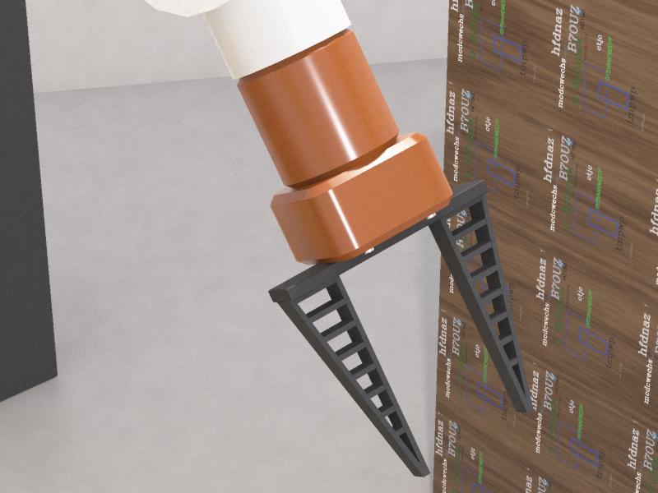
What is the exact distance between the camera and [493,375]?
2422mm

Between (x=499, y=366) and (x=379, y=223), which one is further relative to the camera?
(x=499, y=366)

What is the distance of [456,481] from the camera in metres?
2.558

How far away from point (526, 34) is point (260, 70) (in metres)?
1.365

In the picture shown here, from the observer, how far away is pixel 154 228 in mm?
3324

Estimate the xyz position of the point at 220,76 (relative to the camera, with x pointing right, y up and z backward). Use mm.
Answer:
(-212, 332, -3829)

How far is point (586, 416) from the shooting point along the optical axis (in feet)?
7.590

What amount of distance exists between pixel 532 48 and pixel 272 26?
4.499 ft

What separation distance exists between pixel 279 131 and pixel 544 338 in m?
1.518

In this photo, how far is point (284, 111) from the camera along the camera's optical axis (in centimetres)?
83.4

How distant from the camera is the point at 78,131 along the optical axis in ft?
11.922

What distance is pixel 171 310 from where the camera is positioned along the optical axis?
3103mm

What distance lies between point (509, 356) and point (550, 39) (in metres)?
1.288

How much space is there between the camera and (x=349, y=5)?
12.490ft

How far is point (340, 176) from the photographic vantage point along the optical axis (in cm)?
83.3

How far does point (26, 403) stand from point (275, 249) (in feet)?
1.859

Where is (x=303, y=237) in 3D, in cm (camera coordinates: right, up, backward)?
(-1.1, 0.4, -85.3)

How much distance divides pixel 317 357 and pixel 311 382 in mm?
69

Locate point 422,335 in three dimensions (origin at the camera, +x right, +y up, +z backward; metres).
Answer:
(0.144, -0.138, -3.040)
